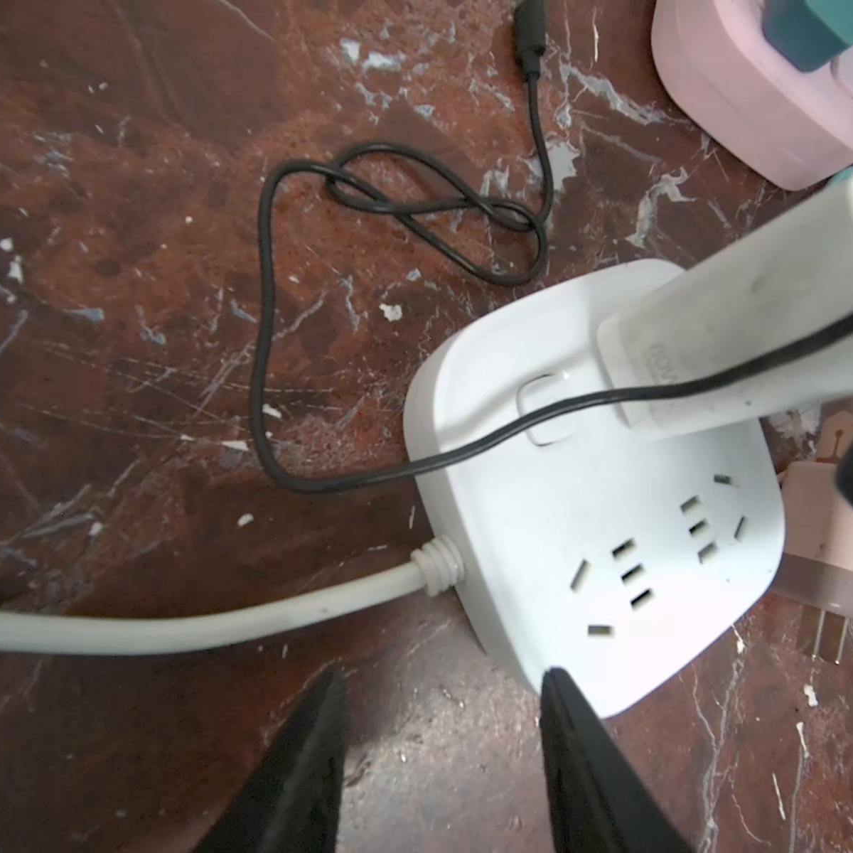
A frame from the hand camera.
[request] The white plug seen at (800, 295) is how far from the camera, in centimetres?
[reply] 7.7
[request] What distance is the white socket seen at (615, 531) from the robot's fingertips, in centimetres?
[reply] 5.7
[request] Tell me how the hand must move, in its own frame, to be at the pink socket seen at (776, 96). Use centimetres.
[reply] 11.8 right / 10.8 up / 13.3 forward
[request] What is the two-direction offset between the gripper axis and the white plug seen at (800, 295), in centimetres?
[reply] 5.8 right / 7.0 up
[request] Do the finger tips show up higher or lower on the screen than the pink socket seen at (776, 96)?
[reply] lower
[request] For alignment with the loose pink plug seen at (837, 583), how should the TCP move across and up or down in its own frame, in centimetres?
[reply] 12.9 right / 2.5 down
